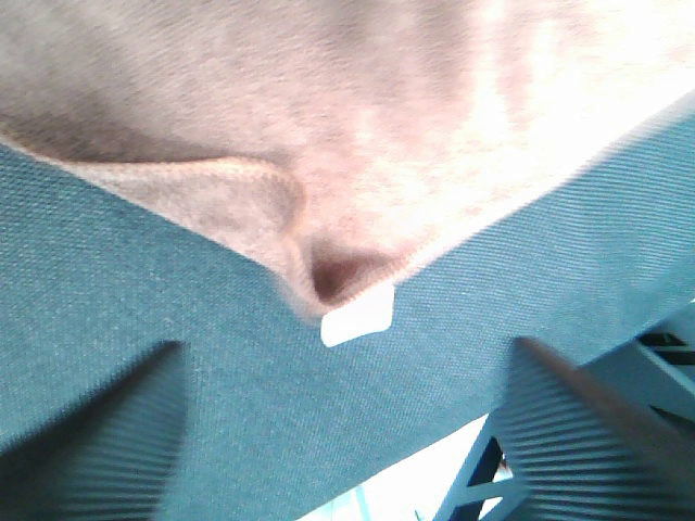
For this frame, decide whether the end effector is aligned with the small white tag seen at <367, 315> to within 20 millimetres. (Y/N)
N
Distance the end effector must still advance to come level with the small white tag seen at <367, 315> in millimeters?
92
